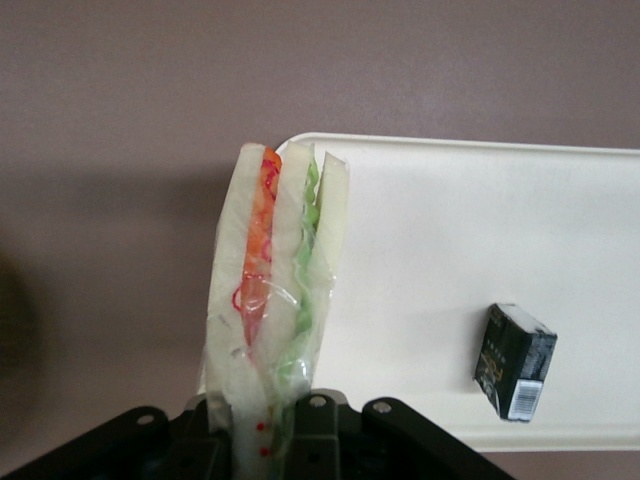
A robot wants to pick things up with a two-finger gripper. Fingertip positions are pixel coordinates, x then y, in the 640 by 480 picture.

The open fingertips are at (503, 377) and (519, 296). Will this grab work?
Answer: No

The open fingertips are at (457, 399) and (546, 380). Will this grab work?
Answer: Yes

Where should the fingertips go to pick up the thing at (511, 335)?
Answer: [[488, 406], [542, 313]]

